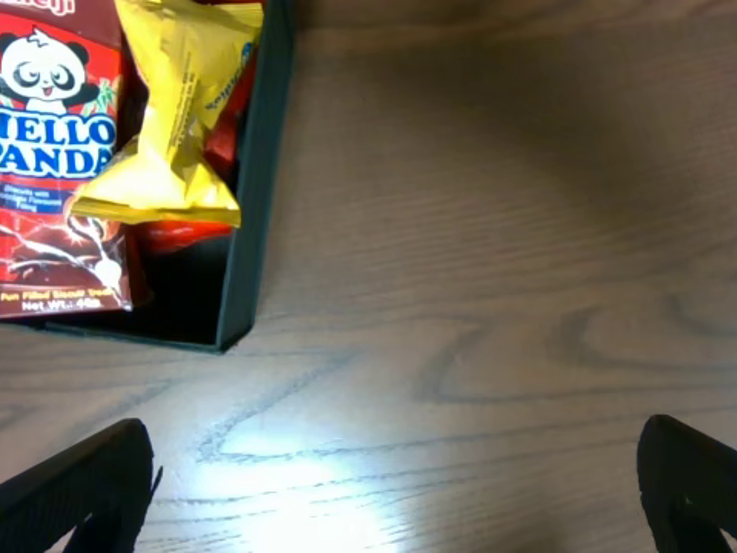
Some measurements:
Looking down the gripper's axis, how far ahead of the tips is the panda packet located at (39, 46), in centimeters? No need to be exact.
around 15 cm

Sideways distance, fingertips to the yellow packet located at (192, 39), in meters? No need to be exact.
left 0.08 m

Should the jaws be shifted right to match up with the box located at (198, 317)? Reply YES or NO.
NO

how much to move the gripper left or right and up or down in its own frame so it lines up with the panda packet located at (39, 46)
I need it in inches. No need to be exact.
left 6 in, up 3 in

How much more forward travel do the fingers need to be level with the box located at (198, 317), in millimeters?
around 190 mm

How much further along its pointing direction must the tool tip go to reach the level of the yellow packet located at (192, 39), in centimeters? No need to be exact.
around 16 cm

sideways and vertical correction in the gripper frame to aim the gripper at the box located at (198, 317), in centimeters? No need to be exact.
left 11 cm, down 8 cm

